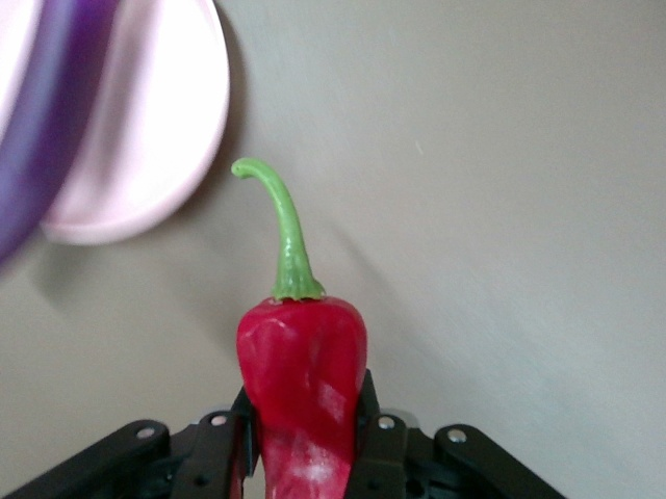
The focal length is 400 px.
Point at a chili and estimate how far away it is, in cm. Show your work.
Pixel: (302, 381)
Edge pixels: (238, 329), (365, 326)
Size in the image = sqrt((365 - 238)^2 + (329 - 326)^2) = 127 px
Real size: about 4.0 cm
Distance from the camera = focal length * real size / size in the image = 400 * 4.0 / 127 = 12.6 cm
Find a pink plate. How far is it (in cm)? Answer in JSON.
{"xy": [157, 135], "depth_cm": 26.2}
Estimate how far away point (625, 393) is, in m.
0.29
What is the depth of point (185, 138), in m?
0.26
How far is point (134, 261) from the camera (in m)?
0.28
